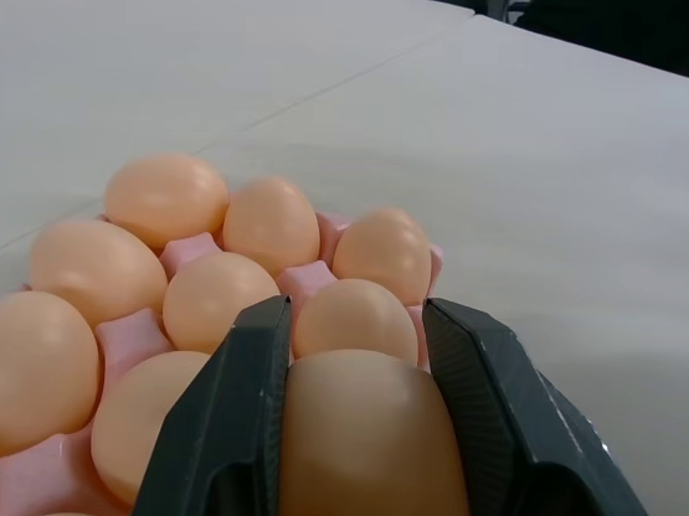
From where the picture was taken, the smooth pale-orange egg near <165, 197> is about 18 cm away.
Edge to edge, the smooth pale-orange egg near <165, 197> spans 5 cm.
